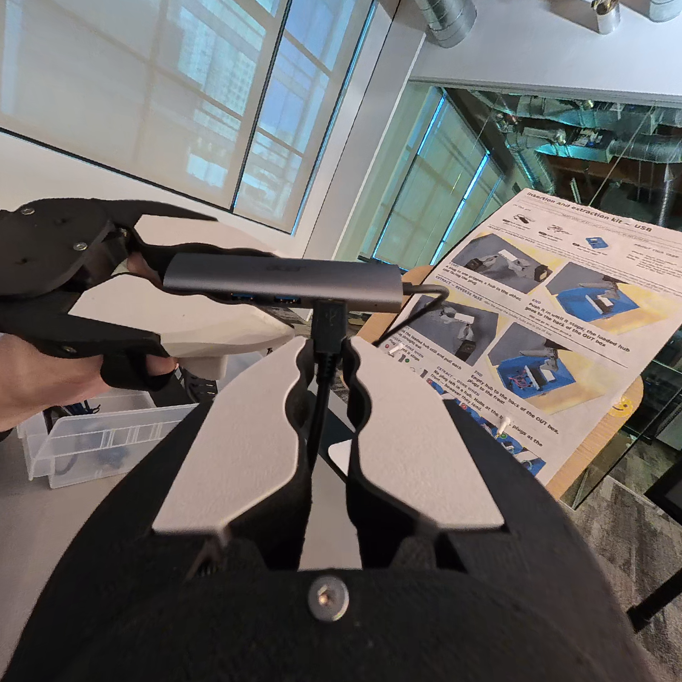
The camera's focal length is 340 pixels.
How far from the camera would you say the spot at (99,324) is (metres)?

0.138 m

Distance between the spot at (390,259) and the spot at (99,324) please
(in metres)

5.079 m

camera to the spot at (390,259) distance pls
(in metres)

5.021 m

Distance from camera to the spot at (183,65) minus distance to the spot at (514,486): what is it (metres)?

2.321 m

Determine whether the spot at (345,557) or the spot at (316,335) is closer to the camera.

the spot at (316,335)

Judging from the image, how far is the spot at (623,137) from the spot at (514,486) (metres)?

4.698 m

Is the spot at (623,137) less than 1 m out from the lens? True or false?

false

